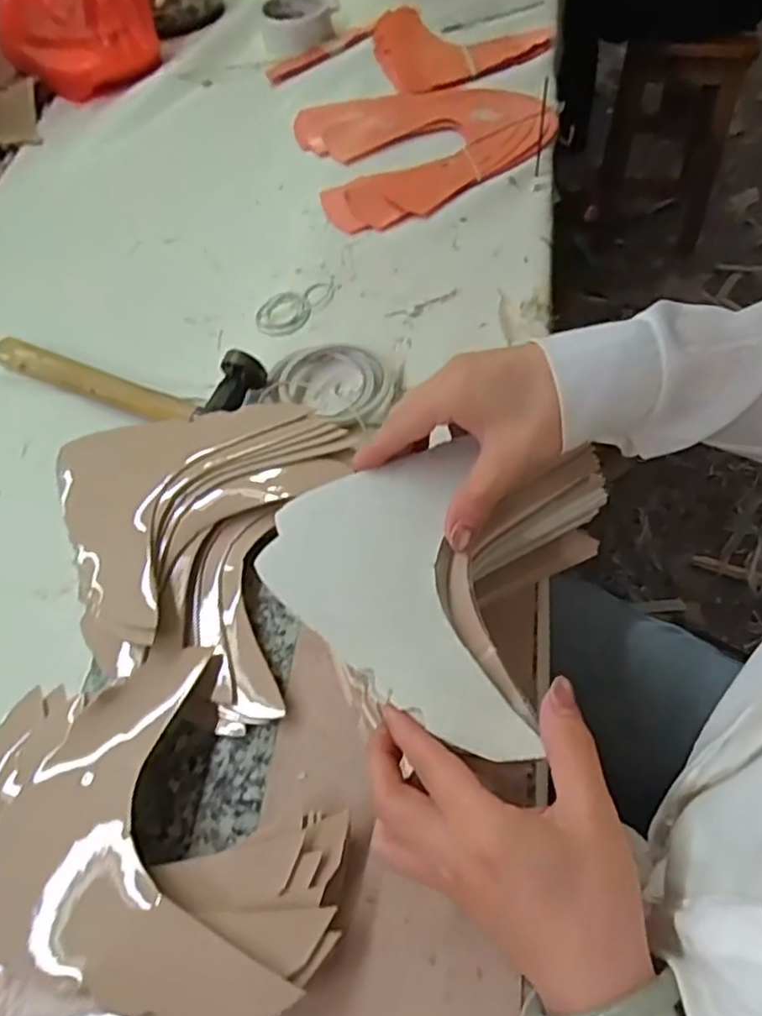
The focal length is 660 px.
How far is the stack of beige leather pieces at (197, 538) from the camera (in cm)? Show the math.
Edges: (218, 413), (218, 733)
True span ≈ 21.1 cm
Span in pixels = 733 - 413 = 320 px
Distance = focal length × true span / span in pixels = 660 × 21.1 / 320 = 43.5 cm
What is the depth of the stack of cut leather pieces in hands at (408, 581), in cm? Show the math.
Edges: (274, 518), (594, 518)
True span ≈ 18.6 cm
Span in pixels = 594 - 274 = 320 px
Distance = focal length × true span / span in pixels = 660 × 18.6 / 320 = 38.4 cm
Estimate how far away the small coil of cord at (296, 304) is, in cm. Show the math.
Edges: (255, 317), (335, 293)
True span ≈ 7.7 cm
Span in pixels = √((335 - 255)² + (317 - 293)²) = 84 px
Distance = focal length × true span / span in pixels = 660 × 7.7 / 84 = 60.5 cm
